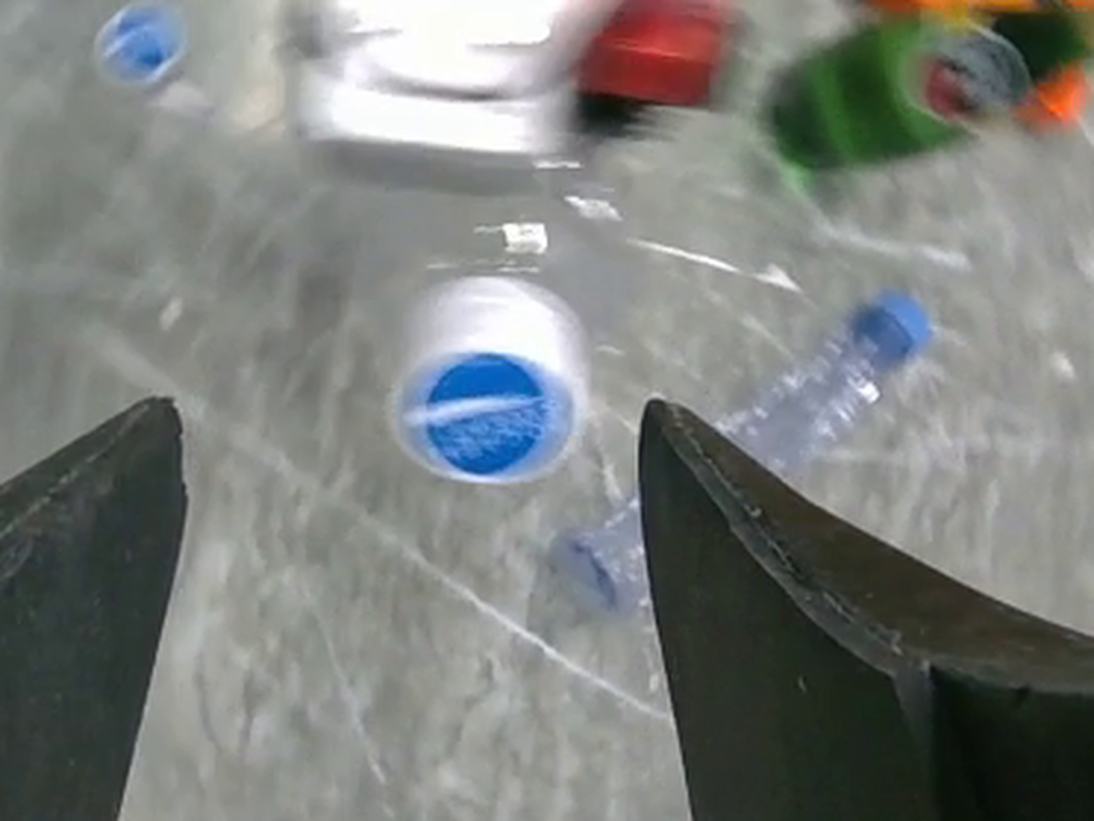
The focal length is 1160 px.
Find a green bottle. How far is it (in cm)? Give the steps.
Location: (907, 86)
Opposite edges: (958, 15), (984, 121)
Size in pixels = √((984 − 958)² + (121 − 15)²) = 109 px
Real size ≈ 4.5 cm
Depth = focal length × real size / size in pixels = 1160 × 4.5 / 109 = 47.9 cm
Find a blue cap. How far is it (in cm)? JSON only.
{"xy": [892, 322], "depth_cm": 56.3}
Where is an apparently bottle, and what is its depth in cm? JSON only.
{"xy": [821, 395], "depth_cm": 57.8}
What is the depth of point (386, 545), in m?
0.491
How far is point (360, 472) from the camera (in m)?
0.489
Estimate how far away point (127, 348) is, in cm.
45.8
